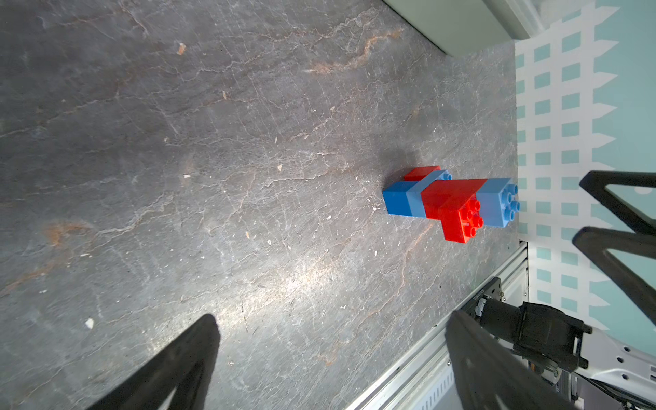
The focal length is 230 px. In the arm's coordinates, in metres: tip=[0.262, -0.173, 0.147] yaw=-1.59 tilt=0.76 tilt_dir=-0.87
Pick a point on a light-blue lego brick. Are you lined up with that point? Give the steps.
Light-blue lego brick: at (497, 192)
Going straight down, the gripper lands at: (244, 261)
Offset right in the image ≈ 0.189 m
Offset up in the image ≈ 0.055 m
Image right, in the arm's axes = (cos(yaw), sin(yaw)) = (cos(-1.59), sin(-1.59)) = (-0.019, -1.000)
Image up, in the arm's axes = (-sin(yaw), cos(yaw)) = (1.000, -0.019)
Move = offset right × image right + offset up × image up = 0.189 × (-0.019, -1.000) + 0.055 × (1.000, -0.019) = (0.051, -0.190) m
New position = tip + move = (0.262, -0.173) + (0.051, -0.190) = (0.313, -0.363) m
Distance to move = √(0.051² + (-0.190)²) = 0.197 m
Lined up (within 0.02 m)? 0.197 ≥ 0.02, so no
